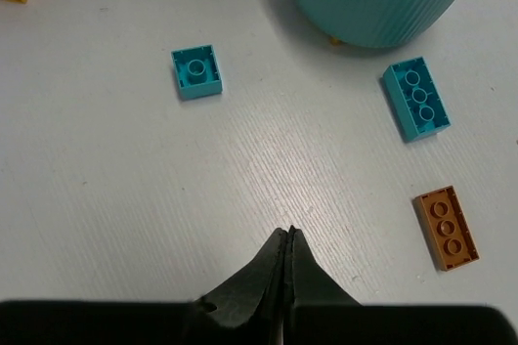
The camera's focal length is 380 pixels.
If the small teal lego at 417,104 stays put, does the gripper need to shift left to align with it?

no

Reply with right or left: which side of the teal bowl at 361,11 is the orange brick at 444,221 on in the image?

right

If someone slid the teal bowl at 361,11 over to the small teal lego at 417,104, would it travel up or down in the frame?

down

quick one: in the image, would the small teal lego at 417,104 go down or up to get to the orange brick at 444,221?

down

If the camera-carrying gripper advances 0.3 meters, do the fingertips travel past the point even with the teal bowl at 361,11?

yes

